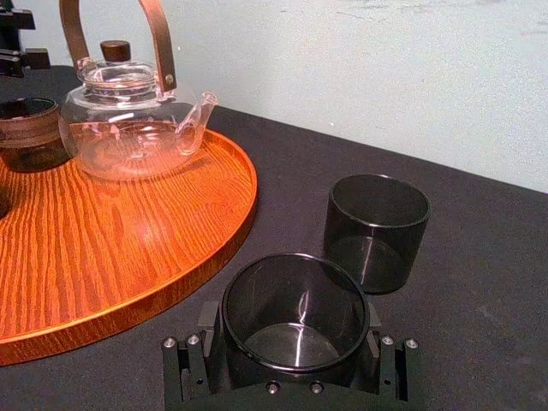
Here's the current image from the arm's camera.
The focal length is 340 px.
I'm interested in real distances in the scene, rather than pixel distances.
**Between pixel column 531, row 143 and pixel column 128, row 101, what's the distance?**
40.3 centimetres

**Tell me the distance between the camera and pixel column 247, row 297.**
18.3 centimetres

**closer one? pixel column 362, row 175 / pixel column 117, row 209**
pixel column 362, row 175

**Distance of pixel column 531, row 143 from the lens?**
34.5 centimetres

**Could you check if pixel column 248, row 395 is closer to the camera than 29 centimetres?**
yes

**Camera distance of pixel column 128, row 101?**
30.9 centimetres

